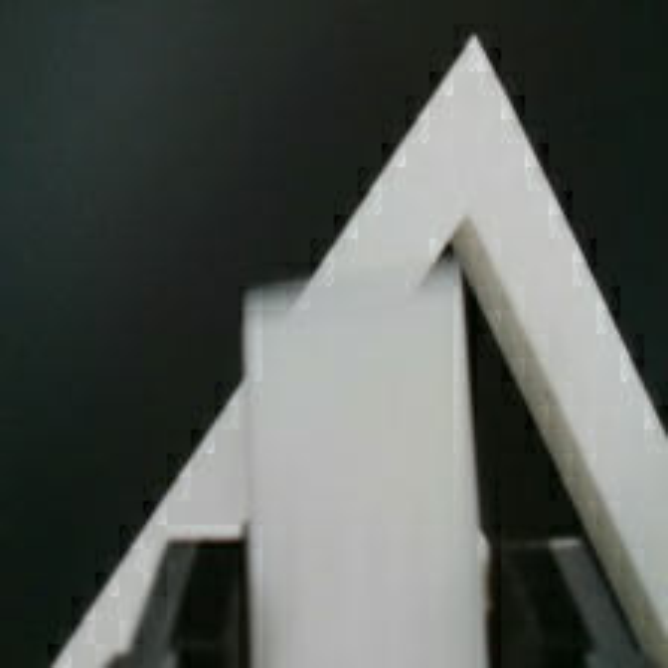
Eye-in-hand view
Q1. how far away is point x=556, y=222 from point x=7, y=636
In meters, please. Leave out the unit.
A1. 0.193

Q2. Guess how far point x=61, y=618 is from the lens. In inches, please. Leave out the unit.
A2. 6.3

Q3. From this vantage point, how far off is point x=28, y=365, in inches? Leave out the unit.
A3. 6.3

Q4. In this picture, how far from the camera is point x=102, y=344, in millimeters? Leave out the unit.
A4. 161

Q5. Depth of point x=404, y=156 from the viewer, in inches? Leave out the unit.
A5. 5.2

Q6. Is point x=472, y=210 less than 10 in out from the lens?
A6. Yep

